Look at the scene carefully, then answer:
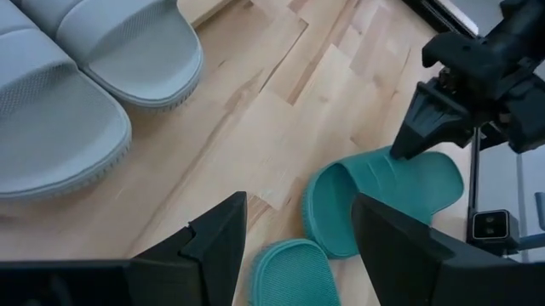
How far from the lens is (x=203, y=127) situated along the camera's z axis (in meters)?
0.290

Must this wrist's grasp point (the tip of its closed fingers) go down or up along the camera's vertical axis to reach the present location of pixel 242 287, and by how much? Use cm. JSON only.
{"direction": "down", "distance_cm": 10.1}

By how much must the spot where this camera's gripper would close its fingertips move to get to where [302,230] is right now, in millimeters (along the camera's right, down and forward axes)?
(20, 62, 188)

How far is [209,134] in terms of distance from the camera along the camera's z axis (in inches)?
11.40

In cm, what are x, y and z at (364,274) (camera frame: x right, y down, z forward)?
(10.1, 13.5, 31.2)

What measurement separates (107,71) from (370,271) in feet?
0.652

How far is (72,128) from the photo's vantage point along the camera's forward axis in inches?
6.54

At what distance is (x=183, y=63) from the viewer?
22.4 centimetres

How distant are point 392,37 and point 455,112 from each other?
0.307m

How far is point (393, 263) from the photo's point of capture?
7.5cm

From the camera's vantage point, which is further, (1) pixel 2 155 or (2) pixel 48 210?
(2) pixel 48 210

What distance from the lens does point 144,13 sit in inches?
7.70

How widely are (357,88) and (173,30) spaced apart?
28.4cm

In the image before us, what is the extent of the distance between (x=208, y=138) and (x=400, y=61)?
394mm

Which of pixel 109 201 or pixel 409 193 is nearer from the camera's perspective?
pixel 109 201

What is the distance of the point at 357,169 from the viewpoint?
30.1 cm

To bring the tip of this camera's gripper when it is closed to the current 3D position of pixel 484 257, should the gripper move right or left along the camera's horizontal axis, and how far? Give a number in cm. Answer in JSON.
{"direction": "right", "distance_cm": 3.6}

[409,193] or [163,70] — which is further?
[409,193]

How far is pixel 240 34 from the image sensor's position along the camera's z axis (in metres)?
0.357

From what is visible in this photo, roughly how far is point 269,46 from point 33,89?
0.914 feet

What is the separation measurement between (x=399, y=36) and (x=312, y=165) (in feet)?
1.195

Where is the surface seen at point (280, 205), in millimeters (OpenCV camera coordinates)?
(6, 53, 297)

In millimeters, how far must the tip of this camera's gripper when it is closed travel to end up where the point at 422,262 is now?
53

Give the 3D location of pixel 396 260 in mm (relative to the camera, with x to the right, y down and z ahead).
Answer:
(32, 28, 73)

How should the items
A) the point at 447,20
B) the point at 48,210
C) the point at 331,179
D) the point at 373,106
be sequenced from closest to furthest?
1. the point at 48,210
2. the point at 331,179
3. the point at 373,106
4. the point at 447,20

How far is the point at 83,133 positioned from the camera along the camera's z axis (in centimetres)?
16.9

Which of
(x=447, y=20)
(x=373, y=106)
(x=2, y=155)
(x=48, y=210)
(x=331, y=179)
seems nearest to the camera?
(x=2, y=155)
